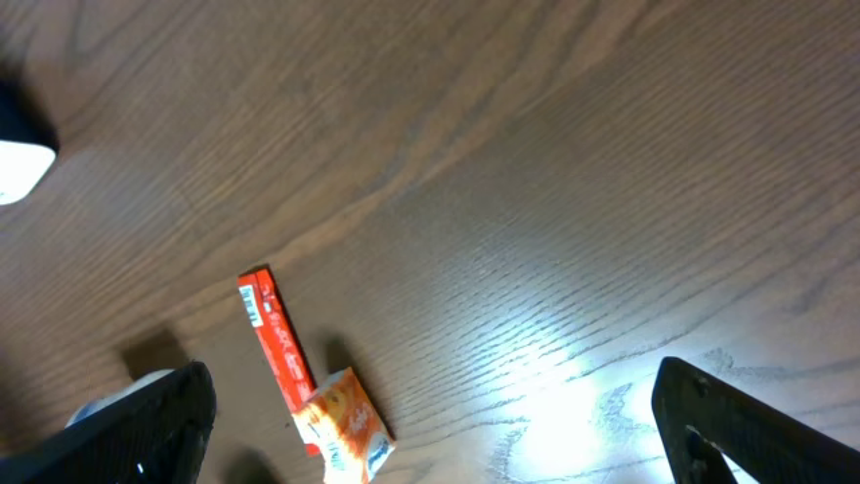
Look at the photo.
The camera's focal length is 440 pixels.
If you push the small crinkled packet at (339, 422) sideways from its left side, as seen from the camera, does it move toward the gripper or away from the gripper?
toward the gripper
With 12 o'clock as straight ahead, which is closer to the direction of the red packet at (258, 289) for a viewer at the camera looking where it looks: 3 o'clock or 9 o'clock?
9 o'clock
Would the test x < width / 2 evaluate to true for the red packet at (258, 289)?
yes
